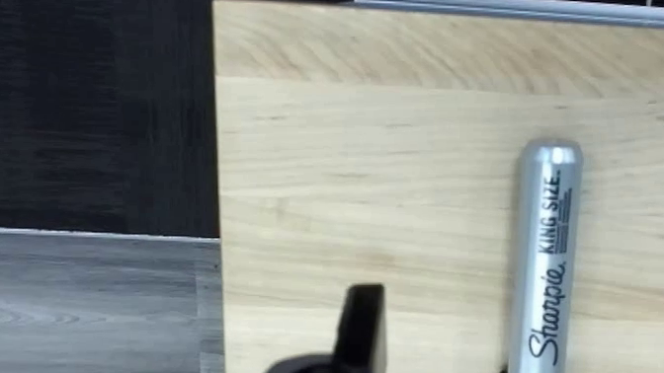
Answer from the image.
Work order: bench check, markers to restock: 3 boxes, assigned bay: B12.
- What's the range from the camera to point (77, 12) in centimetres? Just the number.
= 111.1
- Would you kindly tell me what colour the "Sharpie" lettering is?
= Black
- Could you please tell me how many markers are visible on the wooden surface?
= One marker
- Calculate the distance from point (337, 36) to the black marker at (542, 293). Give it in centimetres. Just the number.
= 11.2
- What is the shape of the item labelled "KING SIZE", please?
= A long cylinder
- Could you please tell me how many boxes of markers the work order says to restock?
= The work order says to restock 3 boxes of markers.
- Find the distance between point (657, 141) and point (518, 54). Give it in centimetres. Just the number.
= 5.9
